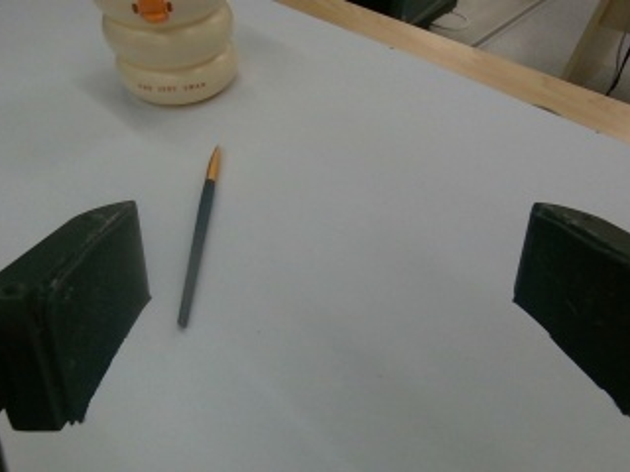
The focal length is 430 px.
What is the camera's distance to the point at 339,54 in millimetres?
417

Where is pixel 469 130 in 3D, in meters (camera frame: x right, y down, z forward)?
(0.123, -0.084, 0.341)

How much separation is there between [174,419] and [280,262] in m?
0.101

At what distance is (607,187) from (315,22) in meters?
0.327

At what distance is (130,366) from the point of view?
0.687 feet

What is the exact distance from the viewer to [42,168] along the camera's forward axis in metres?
0.304

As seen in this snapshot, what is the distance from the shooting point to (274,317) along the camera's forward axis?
0.748ft

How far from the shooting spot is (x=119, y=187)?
291mm

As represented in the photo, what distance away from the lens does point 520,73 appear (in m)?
0.436

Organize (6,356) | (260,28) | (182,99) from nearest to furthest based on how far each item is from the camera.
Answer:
(6,356)
(182,99)
(260,28)

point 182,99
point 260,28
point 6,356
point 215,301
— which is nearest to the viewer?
point 6,356

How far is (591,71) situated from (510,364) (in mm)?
1844

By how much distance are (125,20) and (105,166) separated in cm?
10.2

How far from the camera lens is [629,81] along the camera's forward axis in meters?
1.751

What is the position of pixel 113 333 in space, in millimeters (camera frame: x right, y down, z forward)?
(-38, 18, 79)

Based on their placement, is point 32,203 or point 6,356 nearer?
point 6,356

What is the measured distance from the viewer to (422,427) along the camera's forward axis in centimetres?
19.2

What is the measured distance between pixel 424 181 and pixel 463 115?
9.5cm

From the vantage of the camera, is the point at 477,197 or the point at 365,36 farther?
the point at 365,36

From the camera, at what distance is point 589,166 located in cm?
31.5

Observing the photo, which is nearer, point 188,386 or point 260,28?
point 188,386

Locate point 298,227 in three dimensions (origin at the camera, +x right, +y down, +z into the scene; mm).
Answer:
(-11, -6, 271)

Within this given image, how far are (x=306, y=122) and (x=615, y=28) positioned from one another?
137.3 cm
